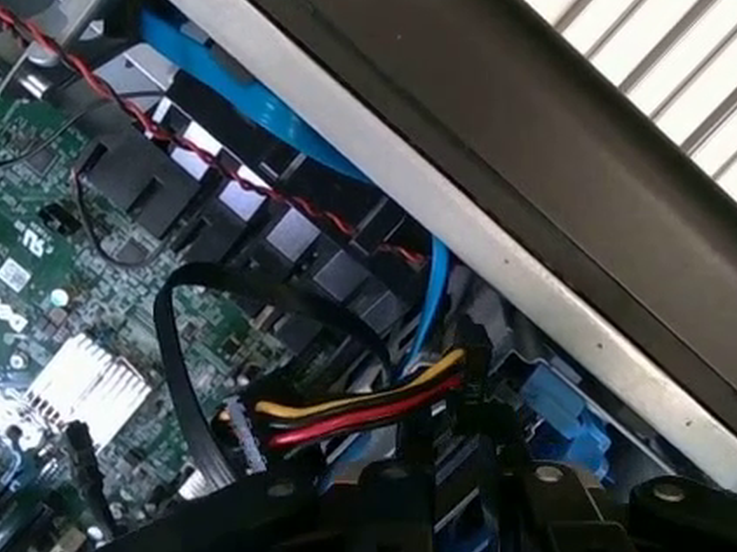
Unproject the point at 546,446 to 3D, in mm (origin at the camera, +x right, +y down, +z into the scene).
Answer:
(54, 52, 209)

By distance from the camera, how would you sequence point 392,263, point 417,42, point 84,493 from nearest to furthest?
point 417,42
point 392,263
point 84,493

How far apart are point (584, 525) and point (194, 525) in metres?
0.052

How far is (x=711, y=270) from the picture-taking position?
0.469ft

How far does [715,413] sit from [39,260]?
0.953 feet

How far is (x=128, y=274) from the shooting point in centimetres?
32.1

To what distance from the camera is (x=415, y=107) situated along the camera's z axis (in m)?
0.139

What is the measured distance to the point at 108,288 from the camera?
0.325 metres

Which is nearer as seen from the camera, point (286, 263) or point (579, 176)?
point (579, 176)

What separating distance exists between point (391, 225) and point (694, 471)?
10.6 cm

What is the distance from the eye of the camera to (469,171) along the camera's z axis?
142 mm

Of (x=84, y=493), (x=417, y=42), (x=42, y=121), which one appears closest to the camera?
(x=417, y=42)

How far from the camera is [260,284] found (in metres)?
0.236

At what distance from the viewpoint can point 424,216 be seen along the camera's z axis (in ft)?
0.479

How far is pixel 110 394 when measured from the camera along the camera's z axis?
33.4 centimetres

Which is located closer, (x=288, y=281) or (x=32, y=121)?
(x=288, y=281)

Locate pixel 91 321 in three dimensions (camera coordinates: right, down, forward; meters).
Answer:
(-0.130, 0.021, 0.330)

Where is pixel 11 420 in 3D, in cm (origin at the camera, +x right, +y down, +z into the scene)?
(-17.5, 7.1, 34.9)

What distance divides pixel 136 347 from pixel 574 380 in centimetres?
22.7

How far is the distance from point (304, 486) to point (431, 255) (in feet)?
0.400

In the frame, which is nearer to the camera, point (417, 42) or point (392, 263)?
point (417, 42)

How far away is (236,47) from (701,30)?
240mm

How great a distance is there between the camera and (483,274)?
148mm
